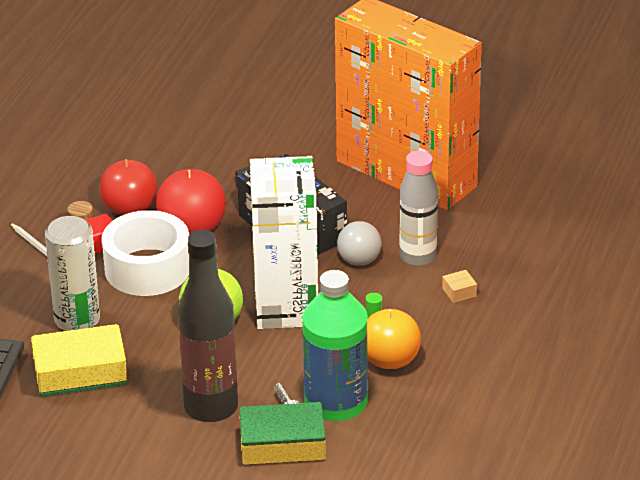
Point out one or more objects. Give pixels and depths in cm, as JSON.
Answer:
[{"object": "bottle", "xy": [207, 335], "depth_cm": 254.3}]

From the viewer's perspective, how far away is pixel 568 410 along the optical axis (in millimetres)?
2625

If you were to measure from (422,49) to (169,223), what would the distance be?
1.187 ft

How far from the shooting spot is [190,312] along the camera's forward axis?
8.314 feet

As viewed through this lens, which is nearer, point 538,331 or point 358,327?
point 358,327

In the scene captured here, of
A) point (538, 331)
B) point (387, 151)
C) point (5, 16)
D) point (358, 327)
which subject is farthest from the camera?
point (5, 16)

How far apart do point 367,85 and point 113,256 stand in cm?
38.0

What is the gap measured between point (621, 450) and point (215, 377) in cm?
44.4

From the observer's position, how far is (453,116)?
2.837m

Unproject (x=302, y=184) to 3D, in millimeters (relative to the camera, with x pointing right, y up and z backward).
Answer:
(-19, 61, -2644)

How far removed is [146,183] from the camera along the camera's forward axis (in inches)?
113.55

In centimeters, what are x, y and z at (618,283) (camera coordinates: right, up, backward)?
(34.9, -5.1, -279.9)

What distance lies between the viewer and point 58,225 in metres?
2.683

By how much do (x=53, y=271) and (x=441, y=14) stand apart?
0.816m

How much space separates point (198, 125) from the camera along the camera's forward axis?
10.064 ft

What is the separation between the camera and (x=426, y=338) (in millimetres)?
2725

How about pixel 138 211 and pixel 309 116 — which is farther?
pixel 309 116

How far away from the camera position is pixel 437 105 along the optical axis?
9.294 ft
